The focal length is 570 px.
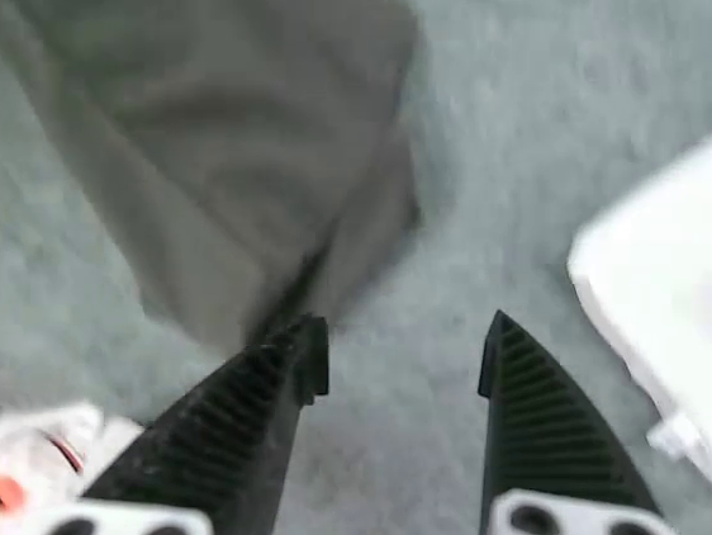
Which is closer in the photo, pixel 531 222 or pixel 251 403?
pixel 251 403

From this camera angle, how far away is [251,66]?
0.197 m

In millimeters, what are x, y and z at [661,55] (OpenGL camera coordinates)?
(105, 73, -196)

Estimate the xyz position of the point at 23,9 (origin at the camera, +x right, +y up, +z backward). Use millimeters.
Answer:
(-110, 85, -189)

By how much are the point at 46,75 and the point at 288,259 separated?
105 millimetres

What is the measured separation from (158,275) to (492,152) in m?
0.137

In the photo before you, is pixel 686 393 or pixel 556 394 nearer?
pixel 556 394

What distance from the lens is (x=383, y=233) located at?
22.3 cm

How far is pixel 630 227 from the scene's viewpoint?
203 millimetres

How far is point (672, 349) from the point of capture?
218 millimetres

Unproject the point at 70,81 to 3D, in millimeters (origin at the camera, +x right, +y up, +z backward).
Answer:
(-98, 64, -199)

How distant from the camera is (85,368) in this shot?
0.245 metres

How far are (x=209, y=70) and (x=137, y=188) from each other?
52 millimetres

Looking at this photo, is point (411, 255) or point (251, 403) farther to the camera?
point (411, 255)

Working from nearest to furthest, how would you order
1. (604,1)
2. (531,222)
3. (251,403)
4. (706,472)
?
(251,403) → (604,1) → (531,222) → (706,472)

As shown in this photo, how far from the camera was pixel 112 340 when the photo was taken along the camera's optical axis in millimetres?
241

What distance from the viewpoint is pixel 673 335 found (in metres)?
0.215

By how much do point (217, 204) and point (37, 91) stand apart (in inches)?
2.80

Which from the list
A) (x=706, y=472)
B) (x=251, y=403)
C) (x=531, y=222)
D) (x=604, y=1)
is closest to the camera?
(x=251, y=403)

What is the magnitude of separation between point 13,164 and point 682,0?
239 millimetres

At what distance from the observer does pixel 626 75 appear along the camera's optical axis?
0.199 metres

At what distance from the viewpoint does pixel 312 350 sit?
12.7 cm

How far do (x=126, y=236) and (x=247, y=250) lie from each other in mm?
46
